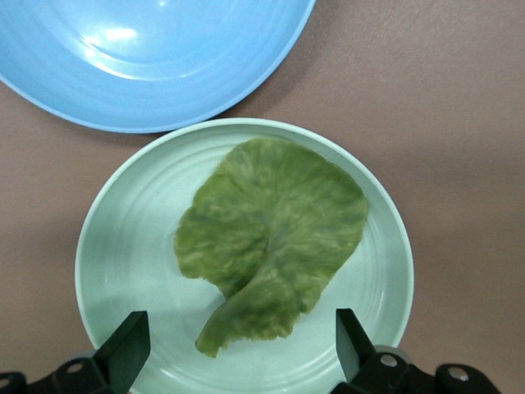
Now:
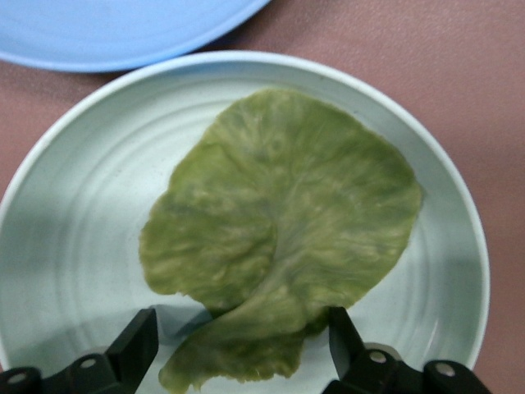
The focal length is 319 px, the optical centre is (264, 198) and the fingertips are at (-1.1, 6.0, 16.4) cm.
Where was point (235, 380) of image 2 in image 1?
[250, 340]
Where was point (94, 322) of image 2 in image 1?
[140, 298]
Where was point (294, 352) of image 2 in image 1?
[288, 319]
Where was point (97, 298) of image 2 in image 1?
[141, 281]
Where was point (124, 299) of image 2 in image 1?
[160, 282]
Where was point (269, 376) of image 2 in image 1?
[273, 337]
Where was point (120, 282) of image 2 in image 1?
[158, 270]
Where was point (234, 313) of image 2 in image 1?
[242, 291]
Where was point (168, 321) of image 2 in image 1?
[193, 298]
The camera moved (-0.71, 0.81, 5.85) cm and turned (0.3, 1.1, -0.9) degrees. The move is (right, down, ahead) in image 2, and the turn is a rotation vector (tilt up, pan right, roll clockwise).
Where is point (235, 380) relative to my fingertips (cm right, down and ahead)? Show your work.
In image 1: (250, 340)
Lens distortion: small
Corrected for the turn = (250, 340) rotated by (-0.3, -1.1, 0.9) degrees = (242, 342)
Disparity in y = 342 - 380 = -38 px
Pixels from centre = 342 - 198 = 144 px
Depth = (focal length · move down - pixels from centre · move ahead) / disparity = (319 · 0.81 - 144 · 5.85) / (-38) = (258.39 - 842.4) / (-38) = -584.01 / (-38) = 15.4 cm
Right of the camera = (x - centre x) · depth / focal length = (235 - 264) · 15.4 / 319 = -1.4 cm
Down from the camera = (y - centre y) · depth / focal length = (380 - 198) · 15.4 / 319 = 8.8 cm
From the fingertips = (right, down, depth) - fingertips = (-1.4, 8.8, 15.4) - (-1.1, 6.0, 16.4) = (-0.3, 2.8, -1.0) cm
If I closed now, would that point be between the fingertips? no
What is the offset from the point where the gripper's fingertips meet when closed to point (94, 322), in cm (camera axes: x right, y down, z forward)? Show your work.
In image 1: (140, 298)
Lens distortion: small
Corrected for the turn = (140, 298) rotated by (-0.3, -1.1, 0.9) degrees = (131, 299)
Disparity in x = 131 - 94 = 37 px
Pixels from centre = 131 - 264 = -133 px
Depth = (focal length · move right - pixels from centre · move ahead) / disparity = (319 · (-0.71) - (-133) · 5.85) / 37 = (-226.49 - (-778.05)) / 37 = 551.56 / 37 = 14.9 cm
Right of the camera = (x - centre x) · depth / focal length = (94 - 264) · 14.9 / 319 = -7.9 cm
Down from the camera = (y - centre y) · depth / focal length = (322 - 198) · 14.9 / 319 = 5.8 cm
From the fingertips = (right, down, depth) - fingertips = (-7.9, 5.8, 14.9) - (-1.1, 6.0, 16.4) = (-6.8, -0.2, -1.5) cm
If I closed now, would that point be between the fingertips? no
